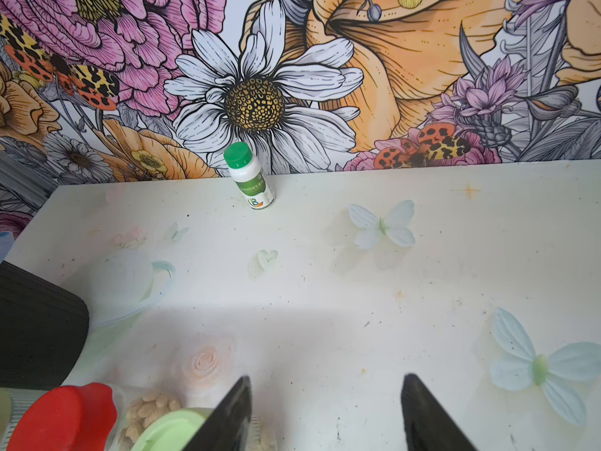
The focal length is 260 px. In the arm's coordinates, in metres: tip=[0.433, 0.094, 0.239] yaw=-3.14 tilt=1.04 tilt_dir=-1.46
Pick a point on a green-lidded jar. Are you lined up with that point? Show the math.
Green-lidded jar: at (165, 434)
Where the gripper would land if lowered vertically: (365, 405)
Gap right in the picture: about -0.140 m
Gap up in the picture: about -0.021 m
Picture right, in the arm's axes = (cos(yaw), sin(yaw)) = (cos(-3.14), sin(-3.14)) = (-1.000, -0.002)
Picture up, in the arm's axes = (-sin(yaw), cos(yaw)) = (0.002, -1.000)
Move = gap right * picture right + gap up * picture up = -0.140 * (-1.000, -0.002) + (-0.021) * (0.002, -1.000) = (0.140, 0.021) m
Target = tip + move = (0.433, 0.094) + (0.140, 0.021) = (0.573, 0.115) m
Length of the move = sqrt(0.140^2 + 0.021^2) = 0.142 m
Lined up (within 0.02 m)? 0.142 >= 0.02, so no
